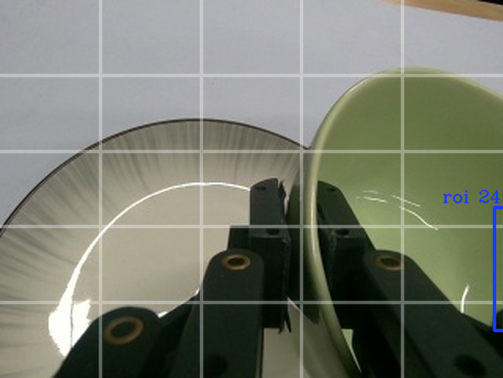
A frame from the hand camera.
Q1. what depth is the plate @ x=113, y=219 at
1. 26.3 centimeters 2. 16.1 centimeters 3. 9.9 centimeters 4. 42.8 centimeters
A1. 2

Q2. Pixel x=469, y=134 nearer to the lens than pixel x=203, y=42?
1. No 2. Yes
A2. 2

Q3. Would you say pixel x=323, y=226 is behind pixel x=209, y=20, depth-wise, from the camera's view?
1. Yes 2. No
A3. 2

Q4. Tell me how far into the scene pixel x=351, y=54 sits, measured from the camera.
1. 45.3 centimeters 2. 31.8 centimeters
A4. 2

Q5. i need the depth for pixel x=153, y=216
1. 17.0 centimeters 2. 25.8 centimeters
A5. 1

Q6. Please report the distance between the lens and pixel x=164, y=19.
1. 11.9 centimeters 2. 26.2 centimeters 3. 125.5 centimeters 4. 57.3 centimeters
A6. 2

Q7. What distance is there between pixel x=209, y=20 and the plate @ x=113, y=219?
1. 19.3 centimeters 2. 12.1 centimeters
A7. 1

